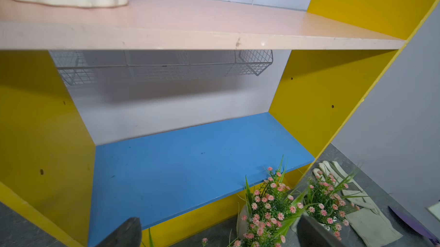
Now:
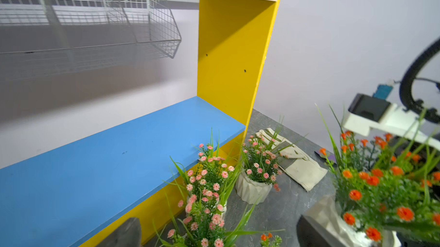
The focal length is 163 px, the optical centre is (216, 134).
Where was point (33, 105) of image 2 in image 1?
[143, 93]
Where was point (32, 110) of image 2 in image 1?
[141, 96]
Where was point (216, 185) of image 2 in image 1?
[281, 215]
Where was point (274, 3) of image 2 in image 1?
[396, 50]
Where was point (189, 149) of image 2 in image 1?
[255, 168]
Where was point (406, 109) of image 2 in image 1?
out of view
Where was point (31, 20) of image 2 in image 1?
hidden
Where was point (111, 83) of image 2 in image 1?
[197, 85]
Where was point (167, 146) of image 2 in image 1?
[237, 157]
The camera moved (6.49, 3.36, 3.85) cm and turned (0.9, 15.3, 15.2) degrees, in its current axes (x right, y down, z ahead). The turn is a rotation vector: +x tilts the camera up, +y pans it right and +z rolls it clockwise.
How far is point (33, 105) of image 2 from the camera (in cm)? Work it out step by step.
Match in image 1: (143, 93)
Lens distortion: small
Corrected for the turn = (143, 93) rotated by (-0.9, -15.3, -15.2) degrees = (73, 119)
Parallax in x = 73 - 33 = 40 px
Pixels from centre = 73 - 216 = -143 px
Depth = (focal length × move right - pixels from centre × move ahead) / parallax = (163 × 6.49 - (-143) × 3.85) / 40 = (1057.87 - (-550.55)) / 40 = 1608.42 / 40 = 40.2 cm
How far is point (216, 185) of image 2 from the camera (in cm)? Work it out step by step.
Match in image 1: (281, 215)
Lens distortion: small, but non-square pixels can throw off triangulation
Estimated depth ≈ 26.4 cm
